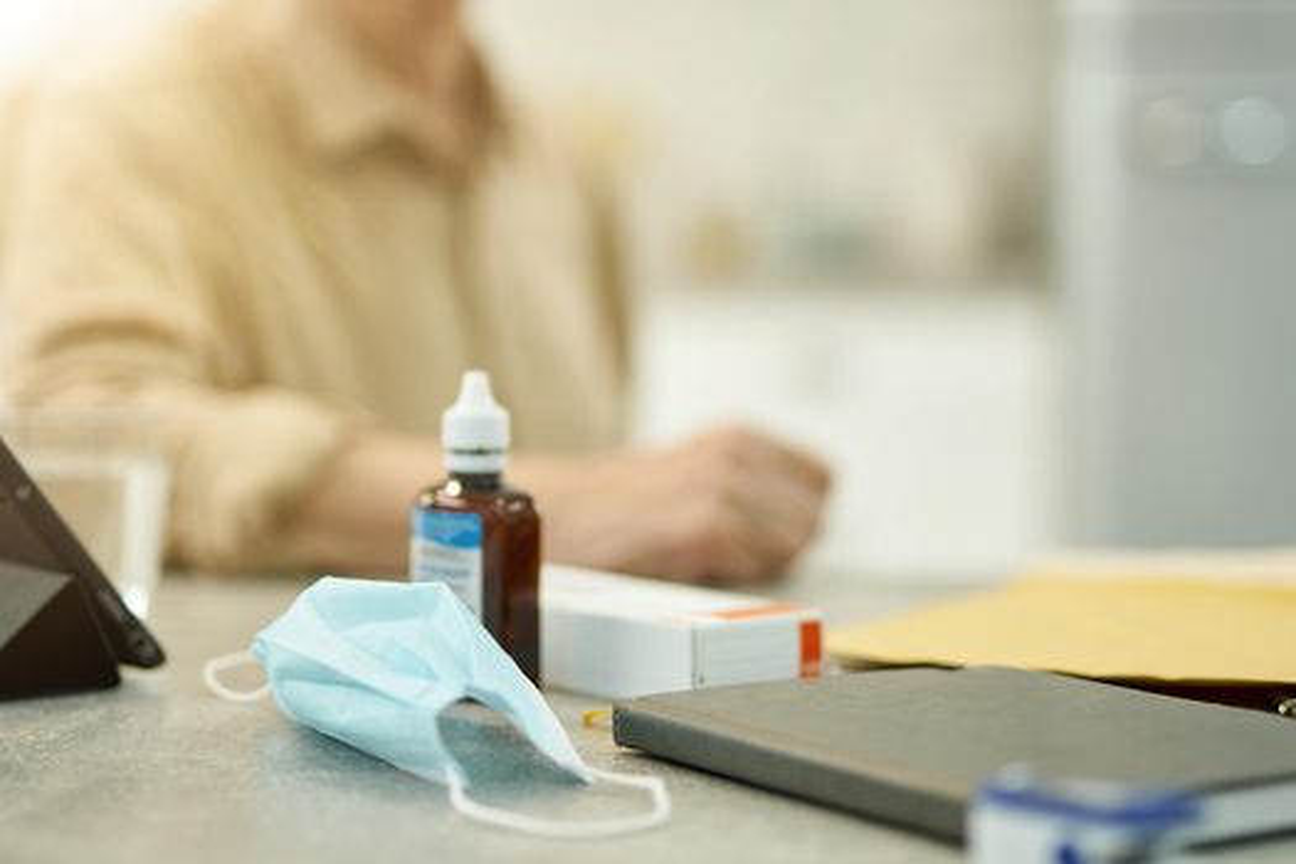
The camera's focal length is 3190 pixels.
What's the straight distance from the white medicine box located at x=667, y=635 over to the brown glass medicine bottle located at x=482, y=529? 7.0 centimetres
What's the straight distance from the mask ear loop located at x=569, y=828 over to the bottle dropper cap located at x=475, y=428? 22.2 centimetres
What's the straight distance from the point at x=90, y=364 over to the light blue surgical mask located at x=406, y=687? 61.2 centimetres
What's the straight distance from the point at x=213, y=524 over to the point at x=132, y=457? 7.0 centimetres
